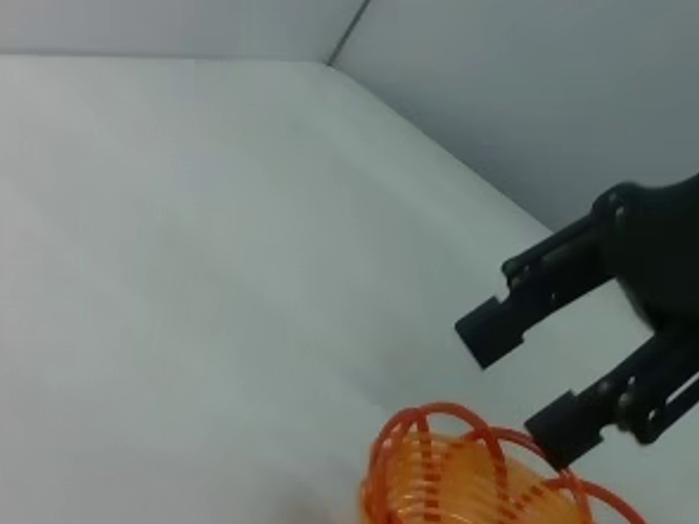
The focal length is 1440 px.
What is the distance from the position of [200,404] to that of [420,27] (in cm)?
45.7

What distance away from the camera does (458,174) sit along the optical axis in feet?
2.76

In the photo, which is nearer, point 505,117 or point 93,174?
point 93,174

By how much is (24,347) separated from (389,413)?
0.483 ft

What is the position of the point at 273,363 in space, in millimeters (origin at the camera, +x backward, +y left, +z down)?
(-512, 27, 36)

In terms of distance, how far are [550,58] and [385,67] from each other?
10.5cm

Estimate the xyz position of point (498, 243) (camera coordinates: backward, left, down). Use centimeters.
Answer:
(-76.8, -8.0, -1.0)

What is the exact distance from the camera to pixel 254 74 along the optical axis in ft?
2.57

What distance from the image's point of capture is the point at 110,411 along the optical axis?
0.43 metres

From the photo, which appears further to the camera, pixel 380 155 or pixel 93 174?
pixel 380 155

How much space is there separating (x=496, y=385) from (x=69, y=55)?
24.1 cm

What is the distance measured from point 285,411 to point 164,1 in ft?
0.89

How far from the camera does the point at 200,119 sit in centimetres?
68.2

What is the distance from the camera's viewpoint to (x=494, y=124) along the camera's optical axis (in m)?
0.86

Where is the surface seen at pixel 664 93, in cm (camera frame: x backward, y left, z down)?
(-81.2, -17.7, -9.5)

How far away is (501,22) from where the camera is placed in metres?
0.85

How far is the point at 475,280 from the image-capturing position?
27.54 inches

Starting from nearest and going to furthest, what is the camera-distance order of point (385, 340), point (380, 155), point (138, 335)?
point (138, 335) → point (385, 340) → point (380, 155)

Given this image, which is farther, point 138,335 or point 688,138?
point 688,138

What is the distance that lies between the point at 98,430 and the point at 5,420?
0.03 m

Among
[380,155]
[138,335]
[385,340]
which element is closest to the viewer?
[138,335]

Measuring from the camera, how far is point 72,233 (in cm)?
51.4

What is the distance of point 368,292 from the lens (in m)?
0.61
